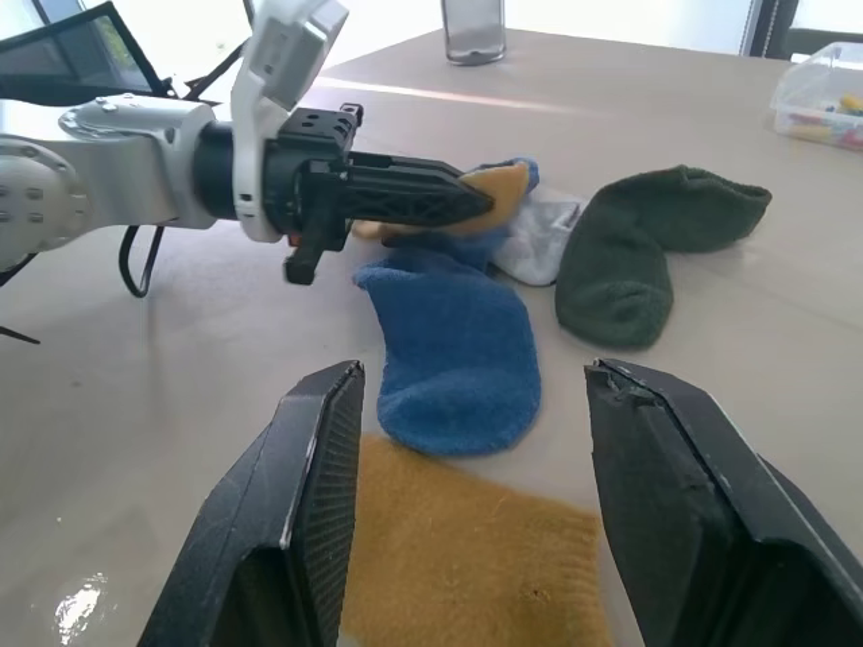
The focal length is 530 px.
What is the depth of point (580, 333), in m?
0.288
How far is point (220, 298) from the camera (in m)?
0.365
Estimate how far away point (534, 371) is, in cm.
25.7
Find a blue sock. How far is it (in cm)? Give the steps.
Position in the image: (460, 390)
Endpoints: (387, 355), (530, 330)
Apparent span = sqrt((530 - 387)^2 + (355 - 330)^2) = 145 px
Physical span ≈ 7.5 cm
Distance = focal length * physical span / apparent span = 530 * 7.5 / 145 = 27.4 cm
